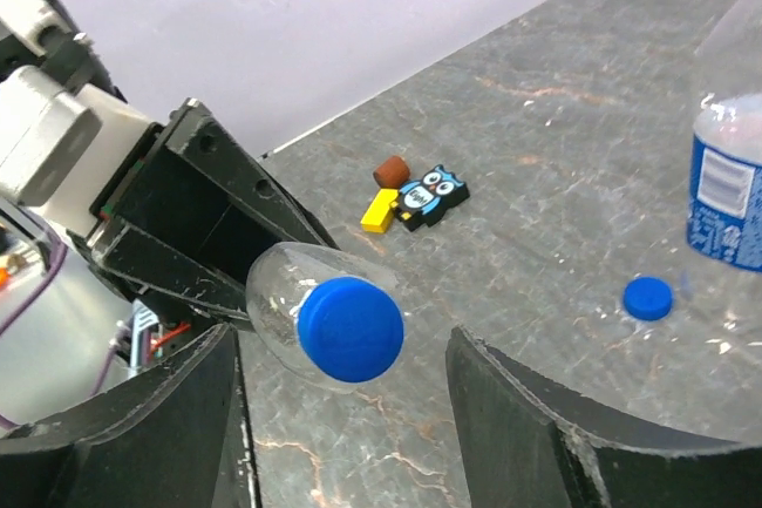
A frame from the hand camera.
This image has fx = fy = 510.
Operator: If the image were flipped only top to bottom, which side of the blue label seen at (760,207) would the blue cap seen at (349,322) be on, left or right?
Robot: left
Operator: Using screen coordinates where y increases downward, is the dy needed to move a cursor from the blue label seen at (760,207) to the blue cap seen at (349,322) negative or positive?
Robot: positive
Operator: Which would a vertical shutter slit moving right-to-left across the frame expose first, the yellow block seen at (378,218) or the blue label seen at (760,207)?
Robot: the blue label
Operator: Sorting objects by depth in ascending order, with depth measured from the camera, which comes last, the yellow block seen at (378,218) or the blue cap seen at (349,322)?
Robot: the yellow block
